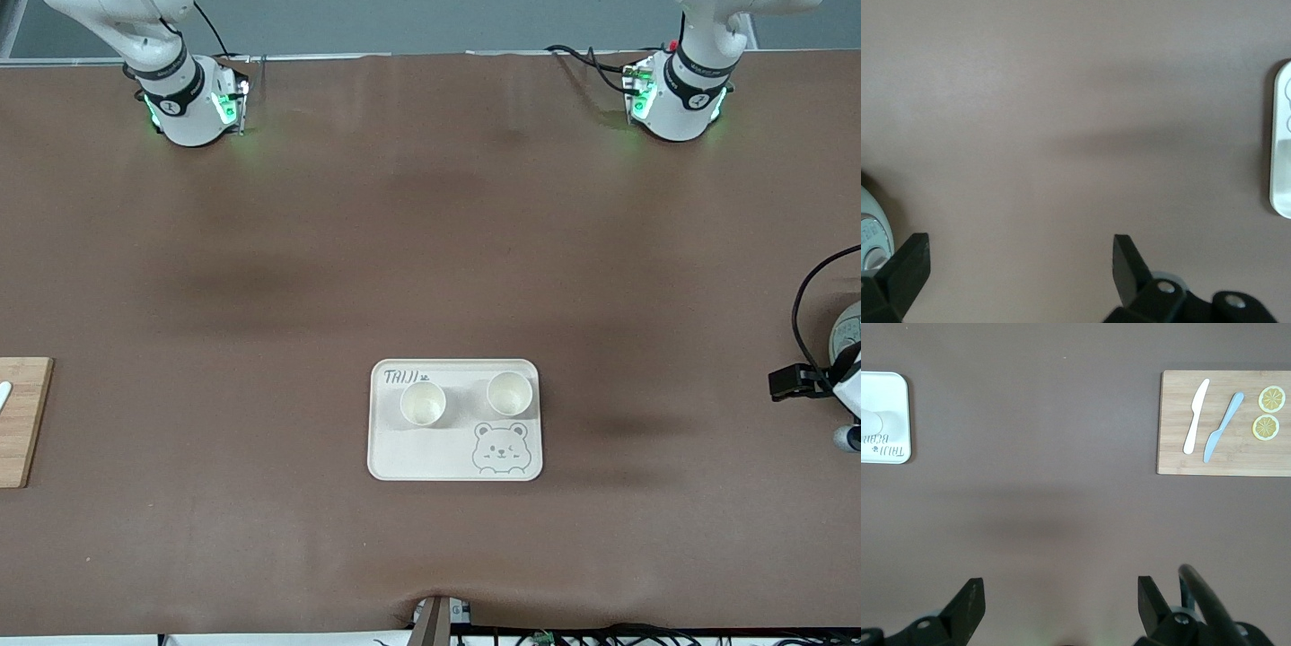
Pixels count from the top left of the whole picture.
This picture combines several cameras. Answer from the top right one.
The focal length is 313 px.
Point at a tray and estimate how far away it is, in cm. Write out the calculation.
Position in the image: (1283, 138)
Edges: (1281, 67), (1281, 215)
Apparent size = 215 − 67 = 148 px
Real size ≈ 20.4 cm
Distance from the camera = focal length × real size ÷ apparent size = 313 × 20.4 ÷ 148 = 43.1 cm
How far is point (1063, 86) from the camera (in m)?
0.429
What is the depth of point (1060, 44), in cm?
42.0
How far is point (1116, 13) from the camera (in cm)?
41.0
